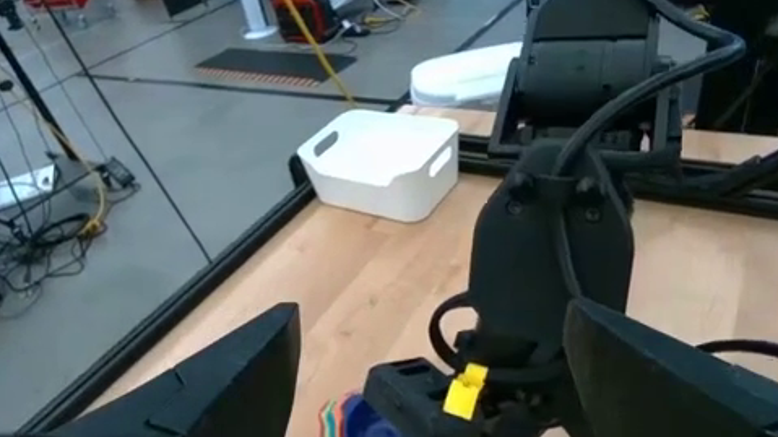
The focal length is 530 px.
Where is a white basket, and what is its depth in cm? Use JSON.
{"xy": [380, 156], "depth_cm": 77.4}
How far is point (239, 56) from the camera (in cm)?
420.0
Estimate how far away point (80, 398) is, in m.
0.532
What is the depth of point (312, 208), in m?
0.752
